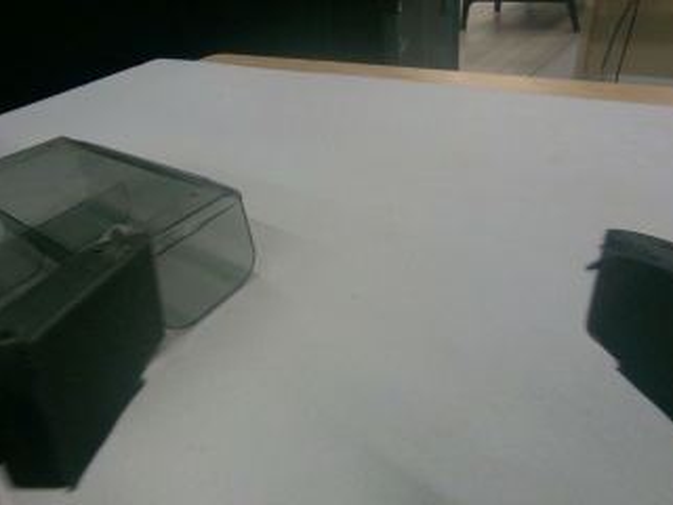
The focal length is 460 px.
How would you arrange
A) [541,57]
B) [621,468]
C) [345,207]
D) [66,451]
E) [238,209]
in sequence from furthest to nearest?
[541,57] > [345,207] > [238,209] > [621,468] > [66,451]

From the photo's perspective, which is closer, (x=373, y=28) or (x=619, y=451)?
(x=619, y=451)

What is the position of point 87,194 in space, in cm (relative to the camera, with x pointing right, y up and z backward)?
(-18.3, 4.3, -33.7)

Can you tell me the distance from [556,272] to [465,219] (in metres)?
0.061

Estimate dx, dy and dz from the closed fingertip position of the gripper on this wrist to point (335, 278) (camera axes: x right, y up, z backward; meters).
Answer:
(-0.011, -0.007, -0.121)

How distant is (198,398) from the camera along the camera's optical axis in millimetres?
185

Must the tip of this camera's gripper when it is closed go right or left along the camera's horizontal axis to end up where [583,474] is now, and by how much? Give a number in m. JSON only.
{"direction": "right", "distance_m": 0.068}

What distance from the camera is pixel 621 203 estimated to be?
25.2 cm

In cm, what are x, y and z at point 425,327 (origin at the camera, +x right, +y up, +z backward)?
(3.9, -3.3, -20.0)

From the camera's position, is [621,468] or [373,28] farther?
[373,28]

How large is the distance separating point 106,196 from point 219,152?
9.8cm

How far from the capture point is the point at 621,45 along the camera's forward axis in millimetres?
1266

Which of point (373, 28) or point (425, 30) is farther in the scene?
point (425, 30)

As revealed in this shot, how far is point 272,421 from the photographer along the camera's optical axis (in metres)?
0.172

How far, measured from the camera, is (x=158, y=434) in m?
0.174

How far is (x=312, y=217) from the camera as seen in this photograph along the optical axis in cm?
28.2

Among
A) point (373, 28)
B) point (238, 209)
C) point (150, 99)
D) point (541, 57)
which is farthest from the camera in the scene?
point (541, 57)

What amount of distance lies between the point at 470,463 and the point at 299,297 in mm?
109

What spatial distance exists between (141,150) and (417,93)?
0.847 feet

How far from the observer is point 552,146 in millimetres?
315

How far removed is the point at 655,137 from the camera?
1.004 feet

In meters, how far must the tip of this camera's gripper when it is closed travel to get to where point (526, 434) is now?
0.089

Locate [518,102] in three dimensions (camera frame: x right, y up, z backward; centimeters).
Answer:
(15.5, 12.8, -38.6)

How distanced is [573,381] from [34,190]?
33.4 centimetres

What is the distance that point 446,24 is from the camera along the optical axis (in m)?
1.919

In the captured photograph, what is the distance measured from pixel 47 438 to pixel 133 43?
0.998m

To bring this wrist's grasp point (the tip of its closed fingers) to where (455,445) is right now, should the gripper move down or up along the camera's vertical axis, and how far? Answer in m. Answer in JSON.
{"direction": "down", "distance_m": 0.059}
